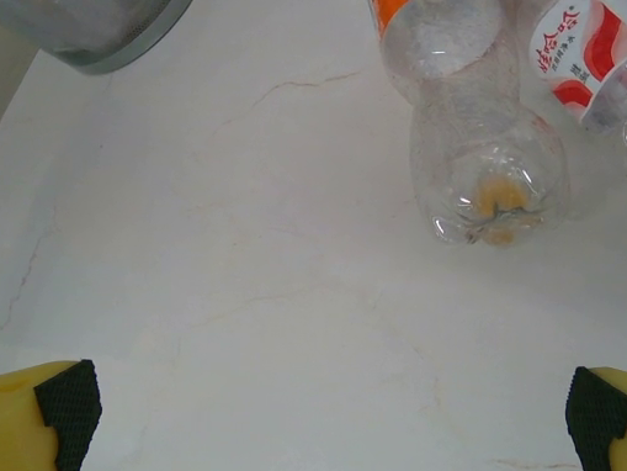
- Tell me if the red-and-white bottle at [606, 31] is beyond 35 centimetres from the camera. Reply YES or NO.
- NO
- Depth check: is the spot at [574, 401] in front of the orange-labelled bottle at [446, 68] from the camera's point of view? Reply YES or NO.
- YES
- Estimate the camera's range to the spot at [0, 41]. Report lengths in cm. A rough figure will do. Don't use digits.
- Sixty-four centimetres
